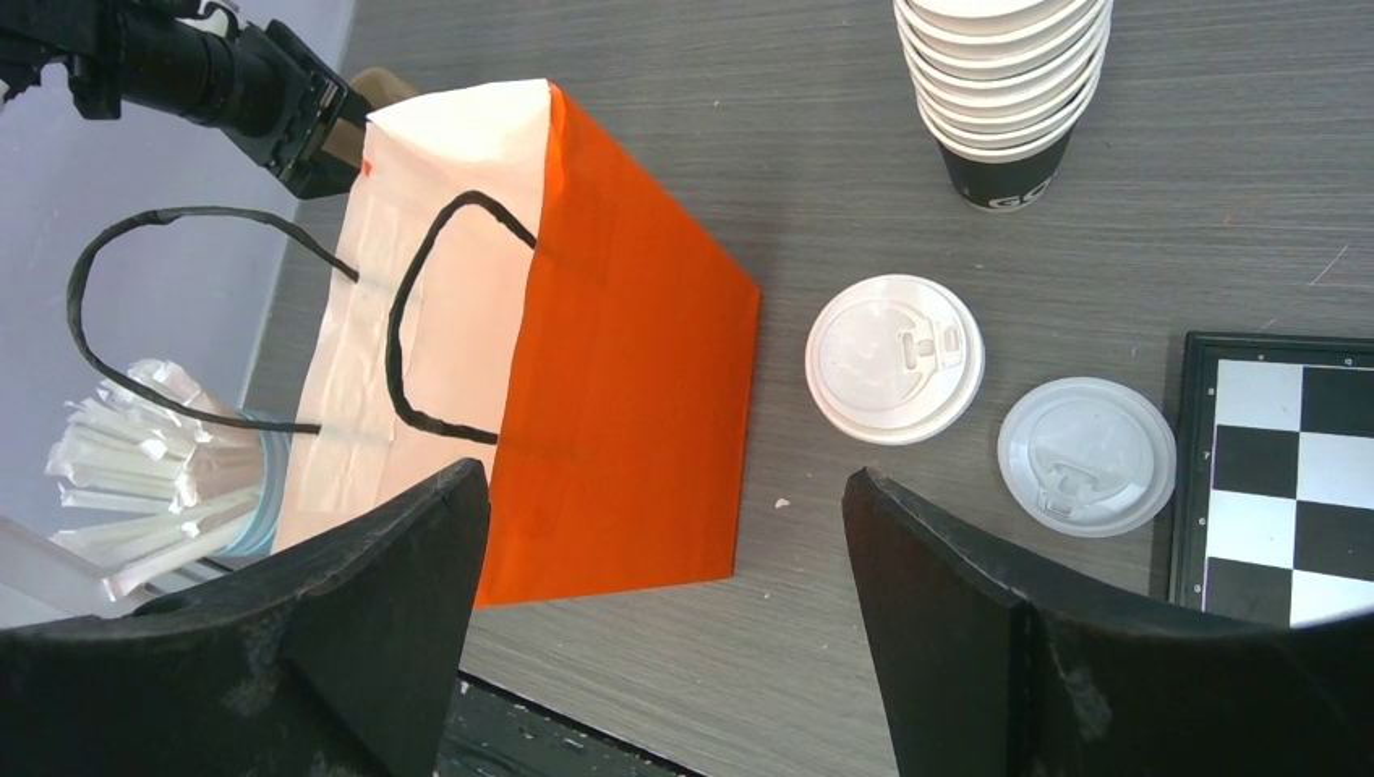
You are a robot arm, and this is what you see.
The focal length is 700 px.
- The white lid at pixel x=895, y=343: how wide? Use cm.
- Around 8.8 centimeters
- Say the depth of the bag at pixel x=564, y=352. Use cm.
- Around 29.1 centimeters
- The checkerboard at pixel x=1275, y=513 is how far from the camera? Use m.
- Around 0.358 meters
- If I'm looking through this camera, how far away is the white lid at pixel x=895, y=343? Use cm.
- Around 35.8 centimeters
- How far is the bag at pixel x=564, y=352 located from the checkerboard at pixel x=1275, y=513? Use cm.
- Around 37.1 centimeters
